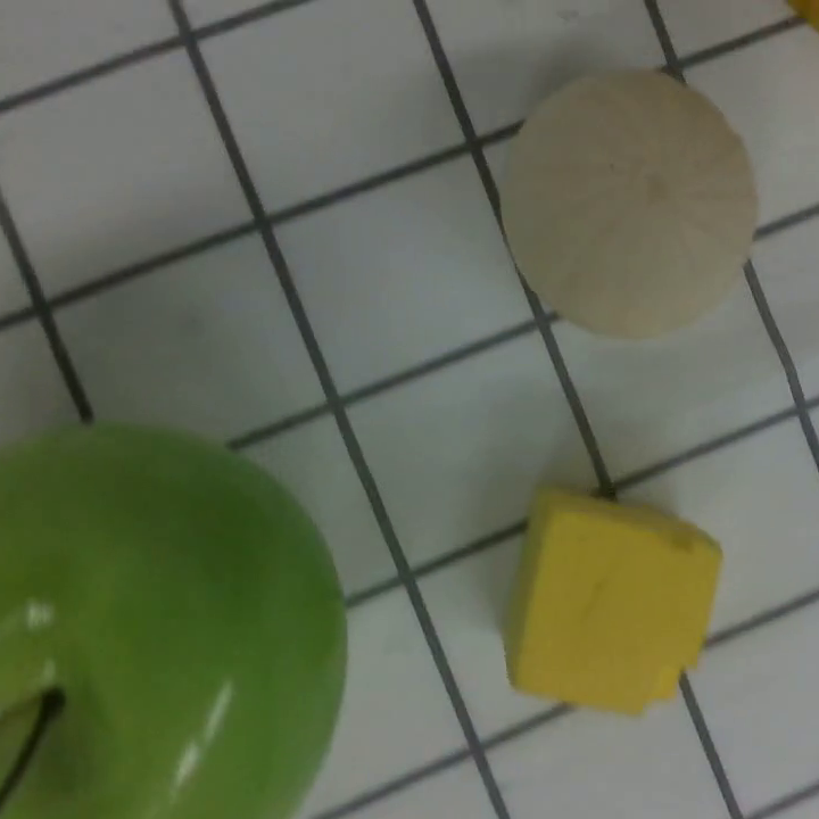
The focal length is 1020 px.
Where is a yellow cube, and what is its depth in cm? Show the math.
Location: (620, 564)
Endpoints: (588, 707), (633, 507)
Apparent size = √((633 − 588)² + (707 − 507)²) = 205 px
Actual size ≈ 3.9 cm
Depth = focal length × actual size ÷ apparent size = 1020 × 3.9 ÷ 205 = 19.4 cm
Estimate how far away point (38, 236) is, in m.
0.215
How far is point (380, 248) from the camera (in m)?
0.224
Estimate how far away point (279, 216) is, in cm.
22.1
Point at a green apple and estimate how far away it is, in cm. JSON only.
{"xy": [89, 650], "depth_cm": 15.4}
